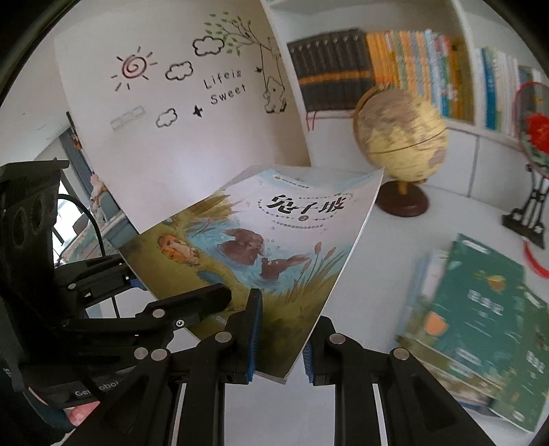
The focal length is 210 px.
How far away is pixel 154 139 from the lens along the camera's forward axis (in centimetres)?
113.3

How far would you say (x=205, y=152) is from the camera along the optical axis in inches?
57.63

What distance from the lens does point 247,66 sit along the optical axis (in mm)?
1421

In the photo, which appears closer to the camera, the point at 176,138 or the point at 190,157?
the point at 176,138

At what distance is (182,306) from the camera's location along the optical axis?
110mm

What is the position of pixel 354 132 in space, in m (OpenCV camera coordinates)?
(0.165, -0.234, 0.384)

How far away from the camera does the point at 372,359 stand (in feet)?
0.218

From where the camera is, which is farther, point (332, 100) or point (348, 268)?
point (332, 100)

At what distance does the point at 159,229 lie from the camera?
0.565ft

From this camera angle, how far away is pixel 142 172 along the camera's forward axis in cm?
115.7

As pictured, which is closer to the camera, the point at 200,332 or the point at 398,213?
the point at 200,332

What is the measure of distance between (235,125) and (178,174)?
2.154ft

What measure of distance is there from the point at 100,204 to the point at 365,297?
194.2cm

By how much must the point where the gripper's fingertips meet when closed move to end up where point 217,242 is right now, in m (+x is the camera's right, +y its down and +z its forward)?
(-0.052, -0.037, 0.043)

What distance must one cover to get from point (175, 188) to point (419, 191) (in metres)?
1.479

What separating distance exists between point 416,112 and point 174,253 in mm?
385

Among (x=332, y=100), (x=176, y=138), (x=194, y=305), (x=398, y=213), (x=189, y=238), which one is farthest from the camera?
(x=176, y=138)

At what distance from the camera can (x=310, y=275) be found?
13.6cm

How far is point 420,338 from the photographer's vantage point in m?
0.197

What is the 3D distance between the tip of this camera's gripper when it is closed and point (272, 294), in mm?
7

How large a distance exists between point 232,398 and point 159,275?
21.7 cm

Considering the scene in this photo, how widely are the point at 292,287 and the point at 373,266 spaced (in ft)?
0.827

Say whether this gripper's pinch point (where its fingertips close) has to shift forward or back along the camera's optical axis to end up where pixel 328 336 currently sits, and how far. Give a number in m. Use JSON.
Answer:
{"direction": "back", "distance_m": 0.049}

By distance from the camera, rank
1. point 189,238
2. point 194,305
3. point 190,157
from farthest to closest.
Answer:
point 190,157
point 189,238
point 194,305

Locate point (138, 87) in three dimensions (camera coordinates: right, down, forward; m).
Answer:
(-0.910, -1.024, 0.872)

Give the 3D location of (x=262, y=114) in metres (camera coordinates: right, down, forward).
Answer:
(-0.144, -1.229, 1.748)

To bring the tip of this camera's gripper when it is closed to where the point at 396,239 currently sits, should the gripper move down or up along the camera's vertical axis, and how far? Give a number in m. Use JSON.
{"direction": "up", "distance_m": 0.043}
